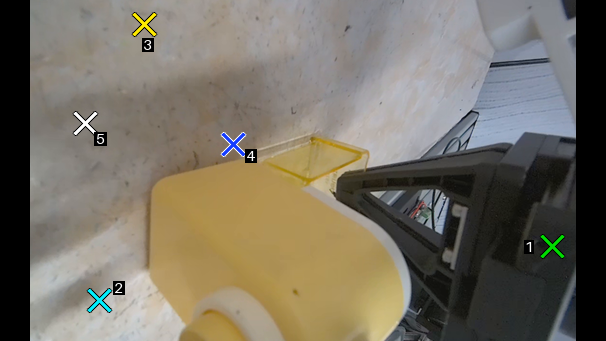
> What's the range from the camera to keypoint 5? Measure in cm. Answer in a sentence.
That's 8.1 cm.
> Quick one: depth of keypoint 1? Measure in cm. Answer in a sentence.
Keypoint 1 sits about 10.3 cm away.
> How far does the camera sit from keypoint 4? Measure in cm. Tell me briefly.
Roughly 13.8 cm from the viewpoint.
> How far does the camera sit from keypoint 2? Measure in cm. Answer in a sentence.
The camera is 10.9 cm from keypoint 2.
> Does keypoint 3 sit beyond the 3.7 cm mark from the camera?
Yes
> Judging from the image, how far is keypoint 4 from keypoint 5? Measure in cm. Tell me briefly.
6.5 cm or so.
